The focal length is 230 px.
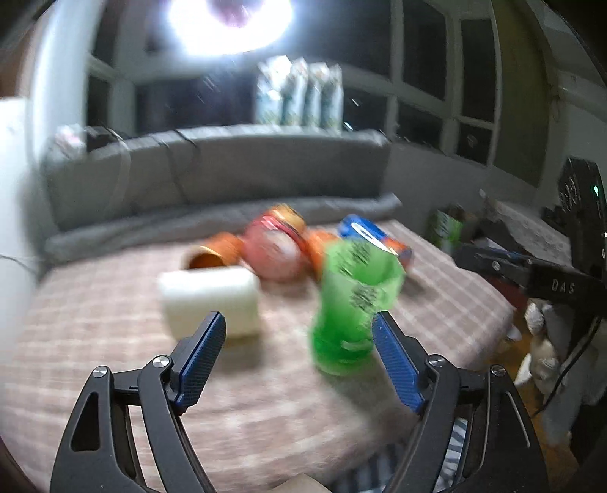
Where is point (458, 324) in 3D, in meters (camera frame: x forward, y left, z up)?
(0.256, -0.219, -0.099)

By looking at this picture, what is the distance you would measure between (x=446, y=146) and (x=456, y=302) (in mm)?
1871

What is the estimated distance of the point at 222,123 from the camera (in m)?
0.470

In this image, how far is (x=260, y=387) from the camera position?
18.6 centimetres

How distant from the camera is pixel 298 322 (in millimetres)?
264

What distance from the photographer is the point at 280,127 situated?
45.1 cm

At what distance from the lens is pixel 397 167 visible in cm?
57.1

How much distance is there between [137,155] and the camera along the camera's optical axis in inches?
13.15

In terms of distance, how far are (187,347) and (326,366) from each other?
0.144 metres

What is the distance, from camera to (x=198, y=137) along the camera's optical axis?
1.221ft

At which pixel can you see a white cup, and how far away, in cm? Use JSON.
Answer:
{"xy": [210, 299], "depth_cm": 20.1}

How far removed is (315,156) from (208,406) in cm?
48.1

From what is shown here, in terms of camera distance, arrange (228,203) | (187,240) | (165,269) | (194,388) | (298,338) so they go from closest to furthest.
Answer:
(194,388) → (298,338) → (165,269) → (187,240) → (228,203)

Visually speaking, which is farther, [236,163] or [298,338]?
[236,163]

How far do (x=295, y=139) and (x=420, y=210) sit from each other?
488 mm

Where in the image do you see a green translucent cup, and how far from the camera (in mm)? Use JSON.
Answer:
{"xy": [353, 307], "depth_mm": 157}

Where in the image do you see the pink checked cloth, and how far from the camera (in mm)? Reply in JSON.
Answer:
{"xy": [113, 333], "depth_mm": 206}

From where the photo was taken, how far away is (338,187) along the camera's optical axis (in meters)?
0.537

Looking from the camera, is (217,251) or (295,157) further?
(295,157)

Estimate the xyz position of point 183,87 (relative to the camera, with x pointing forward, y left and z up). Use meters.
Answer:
(0.838, 0.572, 0.819)
